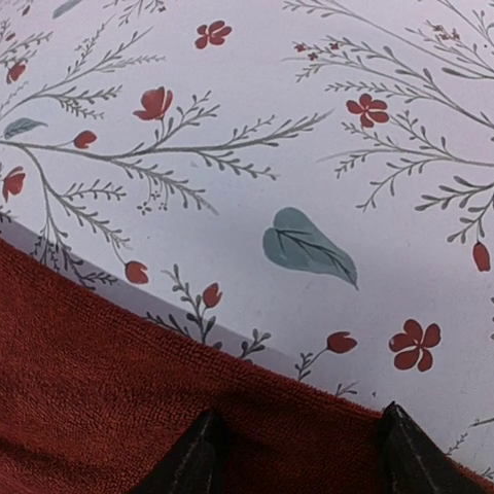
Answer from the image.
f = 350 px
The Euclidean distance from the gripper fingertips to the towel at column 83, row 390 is 0.074 metres.
